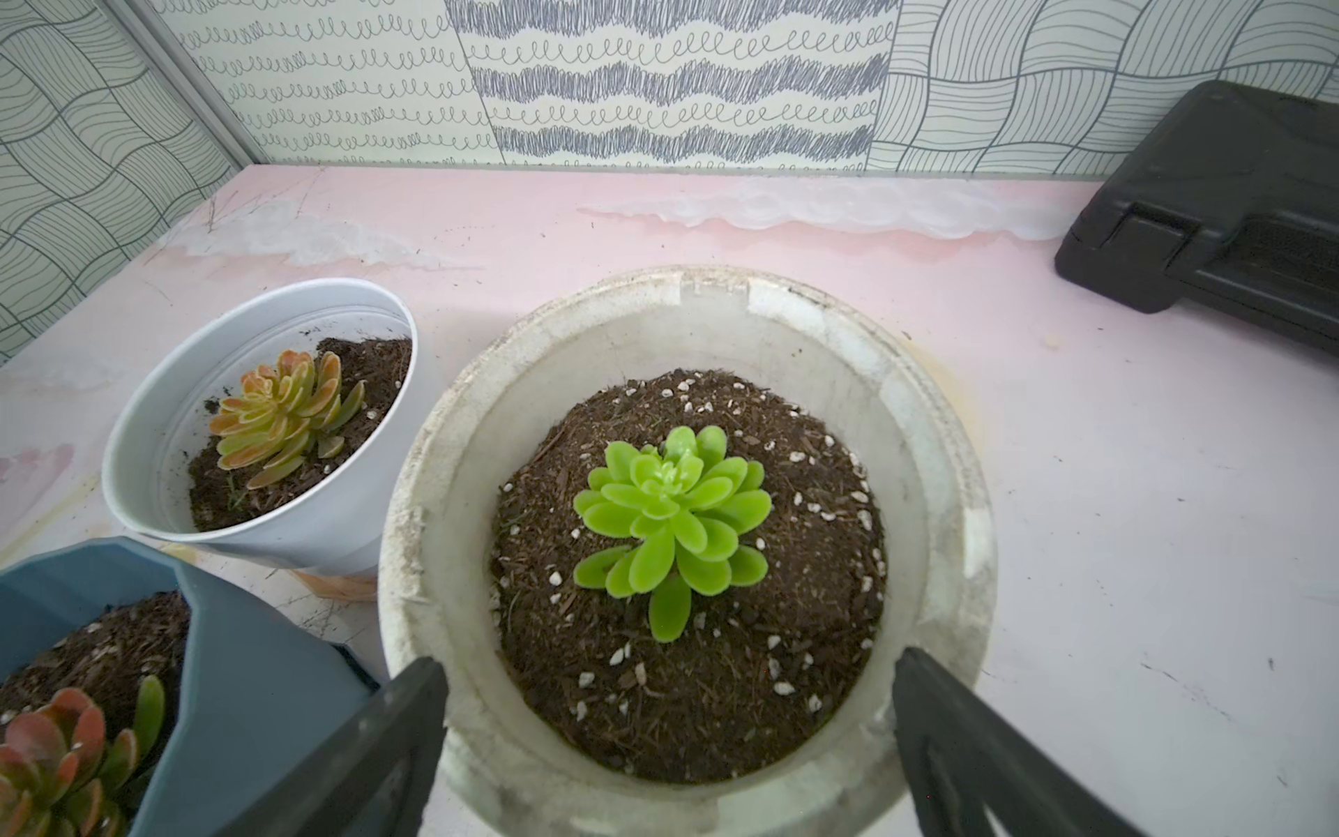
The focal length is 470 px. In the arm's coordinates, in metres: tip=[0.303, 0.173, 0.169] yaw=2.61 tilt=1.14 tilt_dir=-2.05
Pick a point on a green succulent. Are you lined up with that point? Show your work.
Green succulent: pixel (670, 517)
Where the gripper would land if lowered vertically: (684, 714)
Error right in the picture ≈ -0.002 m
Error up in the picture ≈ 0.046 m
Picture right, in the arm's axes = (cos(yaw), sin(yaw)) = (cos(2.61), sin(2.61)) = (-0.862, 0.507)
Picture up, in the arm's axes = (-sin(yaw), cos(yaw)) = (-0.507, -0.862)
Move = error right × picture right + error up × picture up = -0.002 × (-0.862, 0.507) + 0.046 × (-0.507, -0.862) = (-0.022, -0.041) m
Target = tip + move = (0.303, 0.173) + (-0.022, -0.041) = (0.281, 0.132) m
Distance to move = √((-0.022)² + (-0.041)²) = 0.047 m
Lined up (within 0.02 m)? 0.047 ≥ 0.02, so no
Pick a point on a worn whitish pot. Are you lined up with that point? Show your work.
Worn whitish pot: pixel (942, 450)
Where the gripper would land if lowered vertically: (684, 714)
Error right in the picture ≈ 0.075 m
Error up in the picture ≈ 0.054 m
Picture right, in the arm's axes = (cos(yaw), sin(yaw)) = (cos(2.61), sin(2.61)) = (-0.862, 0.507)
Picture up, in the arm's axes = (-sin(yaw), cos(yaw)) = (-0.507, -0.862)
Move = error right × picture right + error up × picture up = 0.075 × (-0.862, 0.507) + 0.054 × (-0.507, -0.862) = (-0.092, -0.009) m
Target = tip + move = (0.303, 0.173) + (-0.092, -0.009) = (0.211, 0.164) m
Distance to move = √((-0.092)² + (-0.009)²) = 0.092 m
Lined up (within 0.02 m)? 0.092 ≥ 0.02, so no
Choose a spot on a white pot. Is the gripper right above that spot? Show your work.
White pot: pixel (144, 450)
Where the gripper would land if lowered vertically: (684, 714)
Error right in the picture ≈ -0.235 m
Error up in the picture ≈ 0.092 m
Picture right, in the arm's axes = (cos(yaw), sin(yaw)) = (cos(2.61), sin(2.61)) = (-0.862, 0.507)
Picture up, in the arm's axes = (-sin(yaw), cos(yaw)) = (-0.507, -0.862)
Move = error right × picture right + error up × picture up = -0.235 × (-0.862, 0.507) + 0.092 × (-0.507, -0.862) = (0.156, -0.198) m
Target = tip + move = (0.303, 0.173) + (0.156, -0.198) = (0.459, -0.025) m
Distance to move = √(0.156² + (-0.198)²) = 0.252 m
Lined up (within 0.02 m)? 0.252 ≥ 0.02, so no
